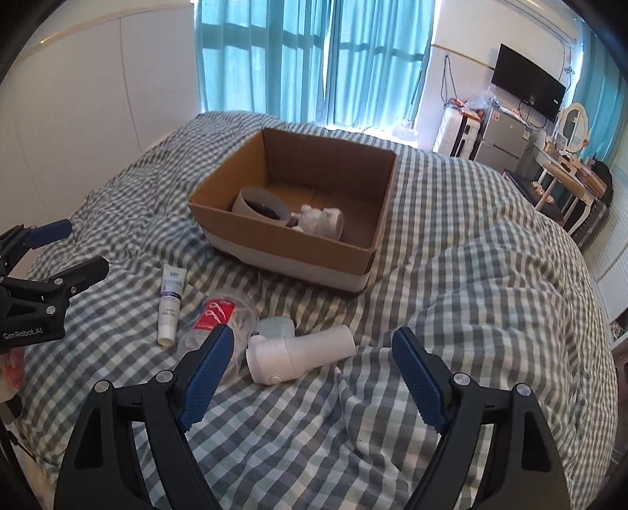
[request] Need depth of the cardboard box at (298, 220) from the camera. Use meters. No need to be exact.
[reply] 0.34
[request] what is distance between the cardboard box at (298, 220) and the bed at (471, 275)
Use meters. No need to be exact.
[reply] 0.25
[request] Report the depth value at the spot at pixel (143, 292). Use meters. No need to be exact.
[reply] 0.25
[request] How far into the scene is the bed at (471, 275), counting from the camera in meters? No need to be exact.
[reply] 0.25
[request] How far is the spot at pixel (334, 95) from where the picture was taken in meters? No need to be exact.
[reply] 1.97
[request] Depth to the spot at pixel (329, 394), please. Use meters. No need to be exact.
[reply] 0.19
